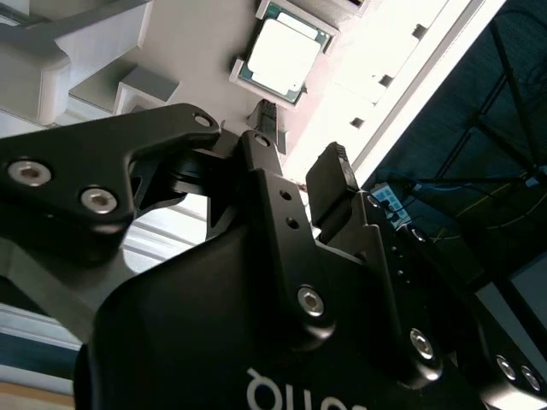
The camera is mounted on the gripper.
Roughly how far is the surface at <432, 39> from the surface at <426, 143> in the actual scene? 104.8 centimetres
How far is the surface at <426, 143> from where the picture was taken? 120.1 centimetres
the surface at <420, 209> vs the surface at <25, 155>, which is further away The surface at <420, 209>
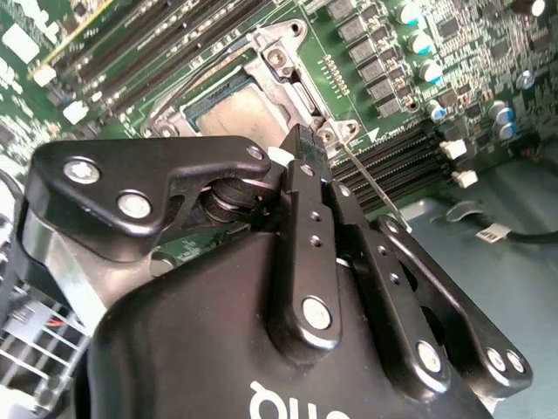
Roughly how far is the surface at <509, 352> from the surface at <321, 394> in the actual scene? 6.4 centimetres
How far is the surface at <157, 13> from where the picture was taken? 15.3 centimetres
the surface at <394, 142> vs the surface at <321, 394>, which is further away The surface at <394, 142>
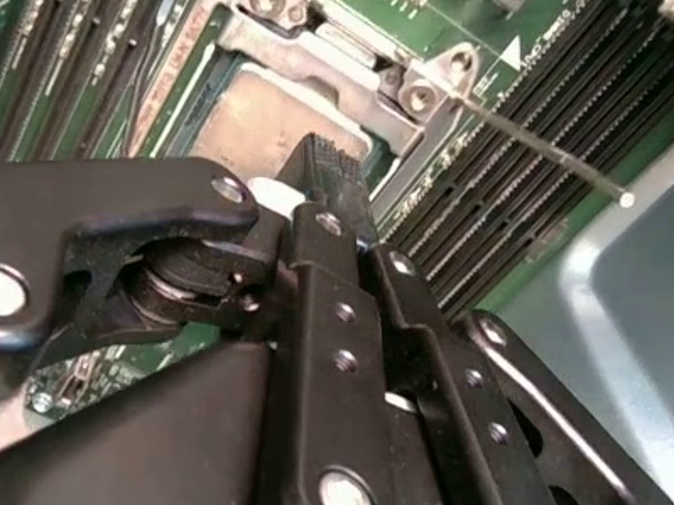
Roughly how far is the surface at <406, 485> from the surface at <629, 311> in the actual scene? 12.3 centimetres
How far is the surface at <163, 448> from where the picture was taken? 6.8 centimetres
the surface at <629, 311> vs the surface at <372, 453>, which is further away The surface at <629, 311>
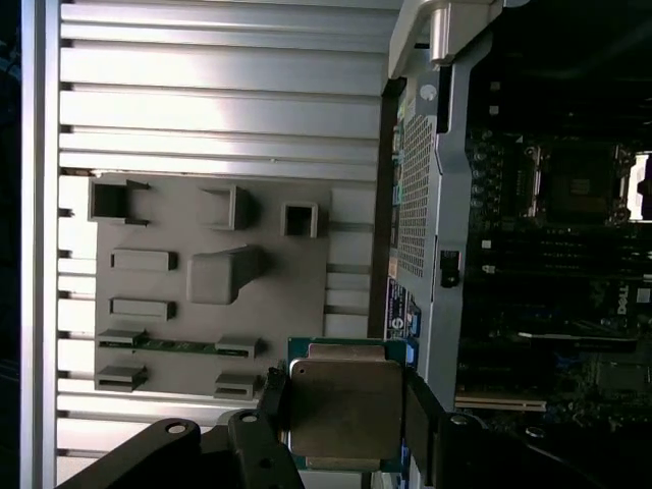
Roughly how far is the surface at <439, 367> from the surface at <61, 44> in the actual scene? 43.3 centimetres
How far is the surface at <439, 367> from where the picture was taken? 21.6 centimetres
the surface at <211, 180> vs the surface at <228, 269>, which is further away The surface at <211, 180>
